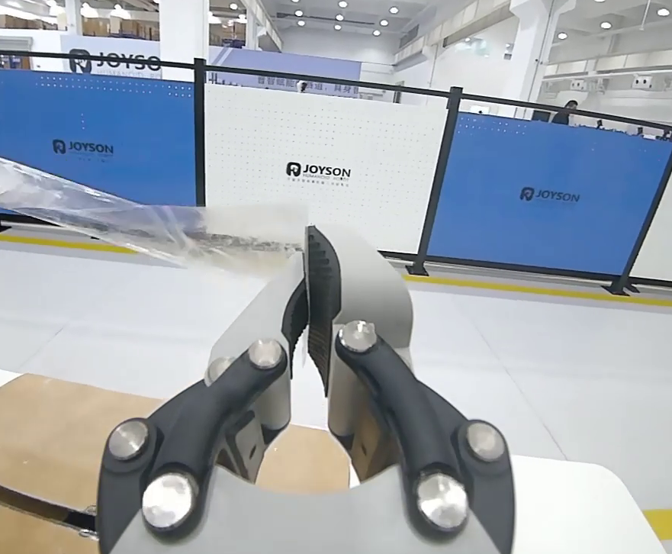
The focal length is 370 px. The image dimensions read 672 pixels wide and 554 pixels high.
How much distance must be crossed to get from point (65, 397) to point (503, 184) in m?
2.428

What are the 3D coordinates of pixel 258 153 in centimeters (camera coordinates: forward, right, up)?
(220.2, -50.5, 72.2)

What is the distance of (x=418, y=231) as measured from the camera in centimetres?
242.7

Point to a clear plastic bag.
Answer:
(75,198)

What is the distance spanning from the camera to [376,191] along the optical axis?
2.310 m

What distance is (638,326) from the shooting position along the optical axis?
85.54 inches

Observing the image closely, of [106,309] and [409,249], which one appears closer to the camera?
[106,309]

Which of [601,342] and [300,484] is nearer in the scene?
[300,484]

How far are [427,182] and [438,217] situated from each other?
0.248 metres

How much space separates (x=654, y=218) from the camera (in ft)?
7.777

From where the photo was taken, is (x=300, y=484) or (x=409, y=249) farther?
(x=409, y=249)

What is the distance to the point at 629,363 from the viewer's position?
1.830 meters

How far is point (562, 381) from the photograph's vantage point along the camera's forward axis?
1645 millimetres

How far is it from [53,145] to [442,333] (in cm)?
258.1

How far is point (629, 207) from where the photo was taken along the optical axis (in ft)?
7.662

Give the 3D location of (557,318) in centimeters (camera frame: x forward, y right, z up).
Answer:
(215.3, 123.3, -25.8)

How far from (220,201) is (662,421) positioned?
2.444 metres

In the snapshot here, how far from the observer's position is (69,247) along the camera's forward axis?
89.28 inches
